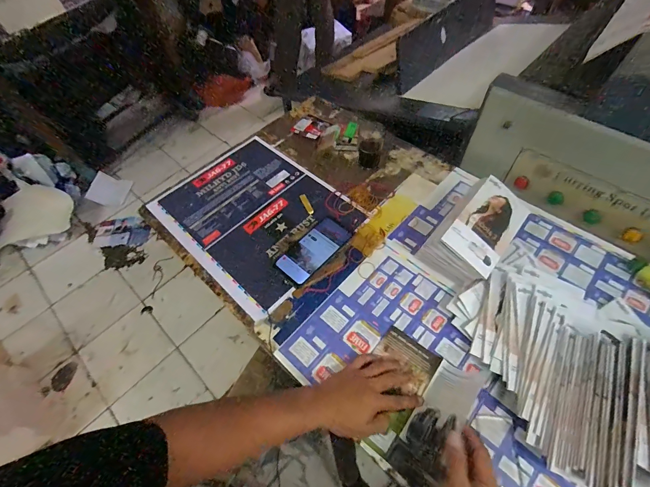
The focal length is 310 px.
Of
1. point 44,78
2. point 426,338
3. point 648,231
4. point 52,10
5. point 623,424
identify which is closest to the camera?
point 623,424

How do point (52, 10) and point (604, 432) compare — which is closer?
point (604, 432)

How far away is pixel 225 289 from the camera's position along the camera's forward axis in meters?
0.62

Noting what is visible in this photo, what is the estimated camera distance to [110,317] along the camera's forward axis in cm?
143.1

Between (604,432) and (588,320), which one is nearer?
(604,432)

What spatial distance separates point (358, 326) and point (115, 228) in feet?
5.35

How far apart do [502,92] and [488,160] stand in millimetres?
150

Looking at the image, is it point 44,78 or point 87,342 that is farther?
point 44,78

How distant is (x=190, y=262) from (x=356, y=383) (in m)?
0.42

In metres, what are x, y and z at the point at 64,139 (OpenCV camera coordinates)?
(-1.431, -0.570, 1.723)

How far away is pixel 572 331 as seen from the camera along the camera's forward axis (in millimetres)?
472

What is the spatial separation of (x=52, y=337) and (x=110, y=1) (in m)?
1.55

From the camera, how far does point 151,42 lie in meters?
1.81

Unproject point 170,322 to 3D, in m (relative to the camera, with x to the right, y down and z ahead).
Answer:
(-0.692, 0.355, 1.404)

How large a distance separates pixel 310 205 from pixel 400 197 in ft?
0.69

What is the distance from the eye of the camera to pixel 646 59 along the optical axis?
577mm

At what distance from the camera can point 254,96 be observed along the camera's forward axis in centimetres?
224.2

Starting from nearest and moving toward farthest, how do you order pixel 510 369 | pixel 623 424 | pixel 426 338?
pixel 623 424 → pixel 510 369 → pixel 426 338

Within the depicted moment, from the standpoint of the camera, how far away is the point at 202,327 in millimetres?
1359

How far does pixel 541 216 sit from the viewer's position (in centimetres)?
67.1

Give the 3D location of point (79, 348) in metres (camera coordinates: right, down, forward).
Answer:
(-1.055, 0.453, 1.348)

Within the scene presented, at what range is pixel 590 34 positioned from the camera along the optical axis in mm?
767

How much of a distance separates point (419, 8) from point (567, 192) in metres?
1.44
